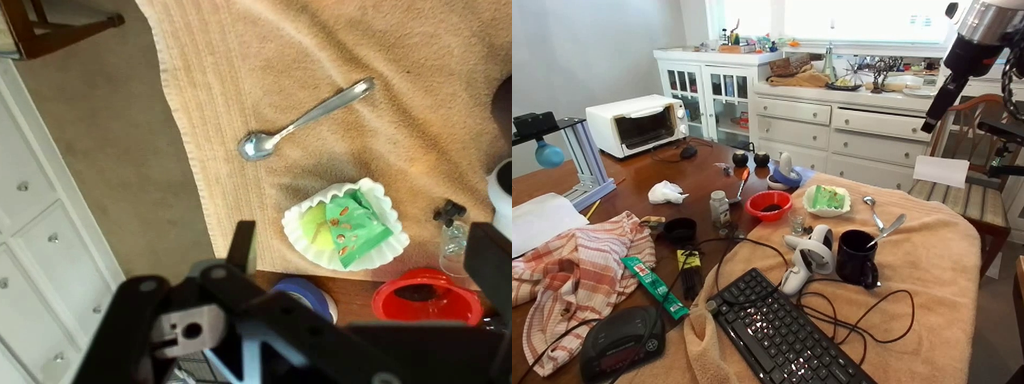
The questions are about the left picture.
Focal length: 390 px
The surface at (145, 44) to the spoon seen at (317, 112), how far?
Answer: 108.7 cm
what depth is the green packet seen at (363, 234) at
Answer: 49.7 cm
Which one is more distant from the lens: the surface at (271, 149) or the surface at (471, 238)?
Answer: The surface at (271, 149)
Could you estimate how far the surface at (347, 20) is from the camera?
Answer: 41.5 cm
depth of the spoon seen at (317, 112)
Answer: 47.8 cm
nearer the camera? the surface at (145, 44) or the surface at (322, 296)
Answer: The surface at (322, 296)
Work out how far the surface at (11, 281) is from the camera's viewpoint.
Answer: 154.8 cm
